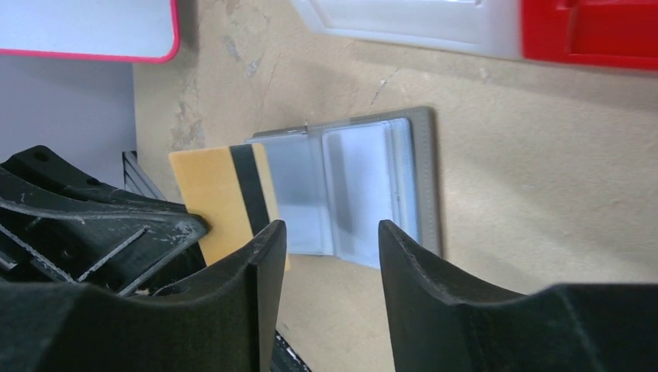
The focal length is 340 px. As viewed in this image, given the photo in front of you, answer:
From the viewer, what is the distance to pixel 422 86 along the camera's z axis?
189 millimetres

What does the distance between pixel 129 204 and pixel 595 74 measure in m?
0.240

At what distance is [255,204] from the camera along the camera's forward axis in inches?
7.75

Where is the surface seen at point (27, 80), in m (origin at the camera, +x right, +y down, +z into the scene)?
(-0.441, -0.159, 0.477)

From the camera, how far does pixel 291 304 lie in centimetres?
32.8

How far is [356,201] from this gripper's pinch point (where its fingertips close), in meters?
0.077

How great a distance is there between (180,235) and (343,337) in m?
0.162

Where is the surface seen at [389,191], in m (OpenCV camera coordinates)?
(0.033, 0.000, 0.206)

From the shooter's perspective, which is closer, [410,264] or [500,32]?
[410,264]

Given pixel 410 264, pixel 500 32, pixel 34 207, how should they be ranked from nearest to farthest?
pixel 410 264 → pixel 500 32 → pixel 34 207

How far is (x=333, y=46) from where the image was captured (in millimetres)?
229

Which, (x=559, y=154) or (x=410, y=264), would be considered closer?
(x=410, y=264)

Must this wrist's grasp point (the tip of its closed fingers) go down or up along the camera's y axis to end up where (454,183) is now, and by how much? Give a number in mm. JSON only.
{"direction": "up", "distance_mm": 20}

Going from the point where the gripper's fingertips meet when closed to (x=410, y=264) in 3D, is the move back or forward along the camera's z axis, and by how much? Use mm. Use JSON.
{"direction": "back", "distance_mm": 57}

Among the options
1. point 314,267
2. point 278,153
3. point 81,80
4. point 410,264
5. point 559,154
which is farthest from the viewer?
point 81,80

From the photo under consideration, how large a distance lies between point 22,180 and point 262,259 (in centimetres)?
17.8

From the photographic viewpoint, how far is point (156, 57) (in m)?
0.351

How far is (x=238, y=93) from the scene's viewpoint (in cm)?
32.2

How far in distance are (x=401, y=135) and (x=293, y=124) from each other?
109mm

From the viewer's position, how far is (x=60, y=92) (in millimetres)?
510

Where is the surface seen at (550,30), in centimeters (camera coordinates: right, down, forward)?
(7.1, -5.3, 10.9)

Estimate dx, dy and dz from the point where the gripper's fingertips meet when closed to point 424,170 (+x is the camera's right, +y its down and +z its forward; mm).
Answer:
(53, -27, 44)

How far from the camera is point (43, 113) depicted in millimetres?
508

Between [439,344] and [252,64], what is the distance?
288 mm

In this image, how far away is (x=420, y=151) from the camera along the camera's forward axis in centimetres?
19.3

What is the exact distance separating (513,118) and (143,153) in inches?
22.32

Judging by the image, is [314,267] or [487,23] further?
[314,267]
